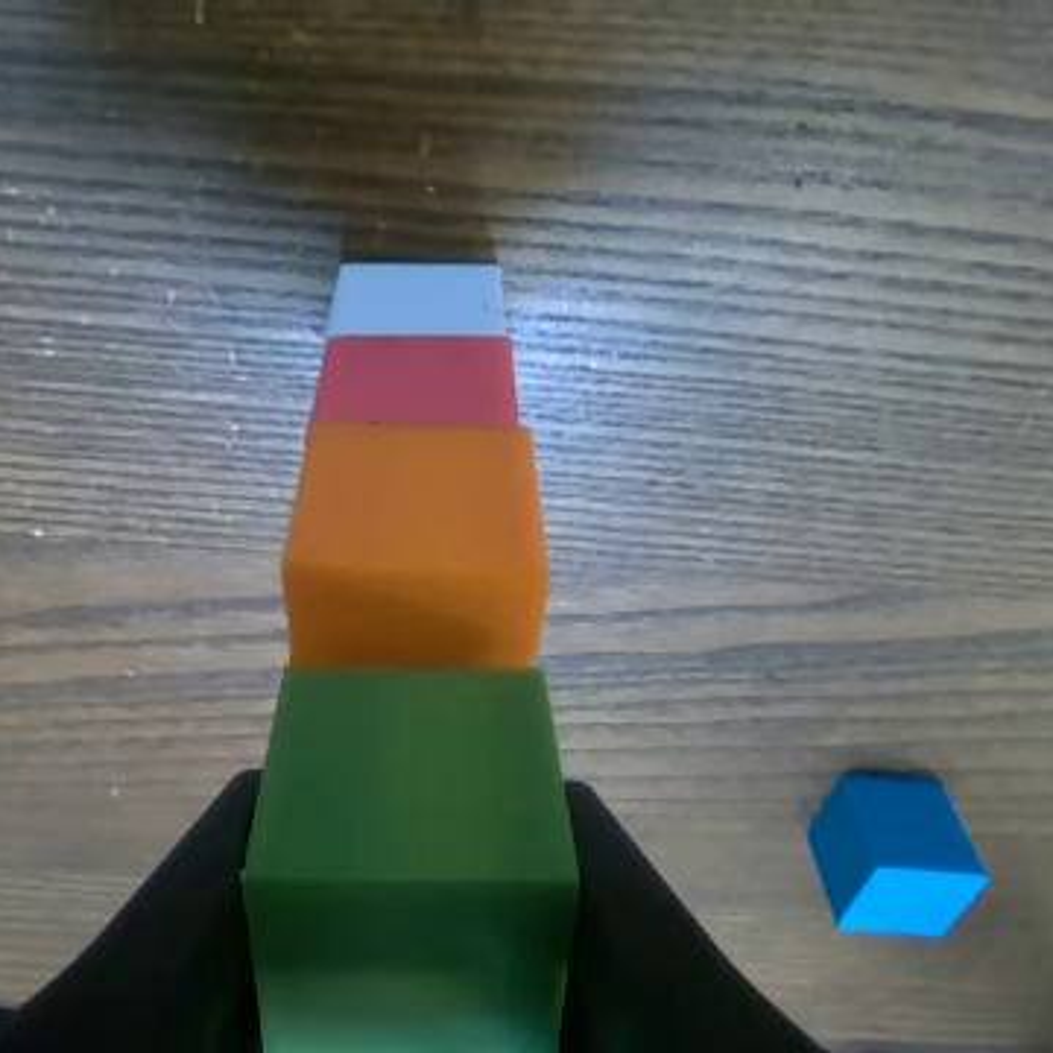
If the red cube at (419, 381) is struck on the side facing toward the small blue cube at (896, 852), which way does it get knocked from the camera's view, left or right?
=> Left.
If a bug swapped left and right in a detector, which object would it wrongly call the left one, the small blue cube at (896, 852) or the white cube at (416, 299)?
=> The small blue cube.
Which has less clearance from the photo's top edge, the white cube at (416, 299) or the orange cube at (413, 542)?
=> The white cube.
